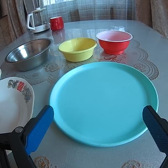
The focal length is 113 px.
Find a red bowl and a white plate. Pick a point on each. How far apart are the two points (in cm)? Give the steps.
Red bowl: pixel (114, 43), depth ≈ 30.8 cm
White plate: pixel (6, 106), depth ≈ 17.8 cm
Offset across the image ≈ 28.8 cm
Depth offset = 30.8 - 17.8 = 13.0 cm
Straight-line distance = √(offset across the image² + depth offset²) = √(28.8² + 13.0²) = 31.6 cm
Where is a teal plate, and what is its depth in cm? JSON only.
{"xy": [103, 101], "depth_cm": 20.4}
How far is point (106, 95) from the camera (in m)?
0.214
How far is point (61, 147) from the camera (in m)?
0.134
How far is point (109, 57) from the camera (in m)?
0.339
